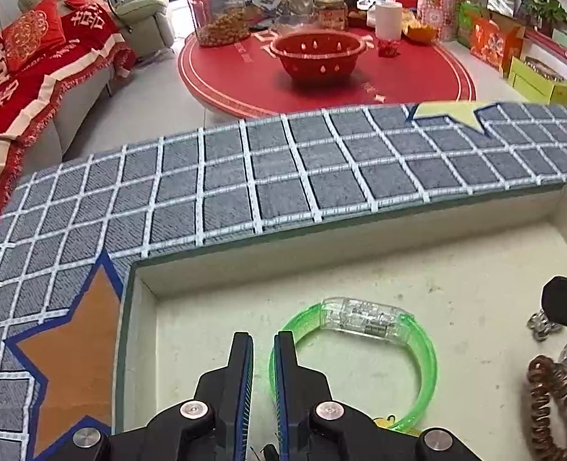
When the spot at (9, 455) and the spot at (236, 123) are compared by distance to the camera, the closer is the spot at (9, 455).
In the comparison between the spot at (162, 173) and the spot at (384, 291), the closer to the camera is the spot at (384, 291).
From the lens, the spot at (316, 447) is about 6 centimeters away.
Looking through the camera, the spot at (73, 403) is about 15 centimeters away.
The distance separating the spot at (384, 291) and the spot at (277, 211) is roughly 9 centimeters.
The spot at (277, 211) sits 24 centimeters from the camera.
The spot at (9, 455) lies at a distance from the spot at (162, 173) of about 25 centimeters.
